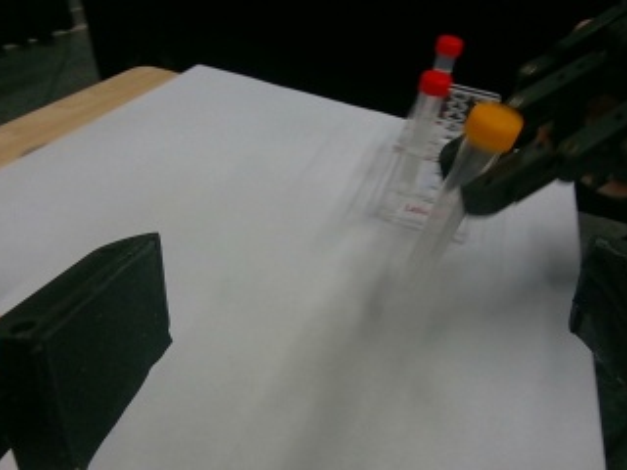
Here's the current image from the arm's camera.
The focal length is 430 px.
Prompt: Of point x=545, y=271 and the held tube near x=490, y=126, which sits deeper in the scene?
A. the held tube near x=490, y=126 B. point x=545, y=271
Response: B. point x=545, y=271

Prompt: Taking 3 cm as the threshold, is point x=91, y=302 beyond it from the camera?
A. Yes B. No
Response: A. Yes

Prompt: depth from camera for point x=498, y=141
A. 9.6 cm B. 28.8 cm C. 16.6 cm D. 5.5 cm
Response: C. 16.6 cm

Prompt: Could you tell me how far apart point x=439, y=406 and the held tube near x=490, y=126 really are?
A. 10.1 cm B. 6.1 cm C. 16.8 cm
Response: C. 16.8 cm

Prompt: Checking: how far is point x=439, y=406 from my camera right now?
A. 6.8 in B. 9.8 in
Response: B. 9.8 in

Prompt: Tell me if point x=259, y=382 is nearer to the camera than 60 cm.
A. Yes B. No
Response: A. Yes

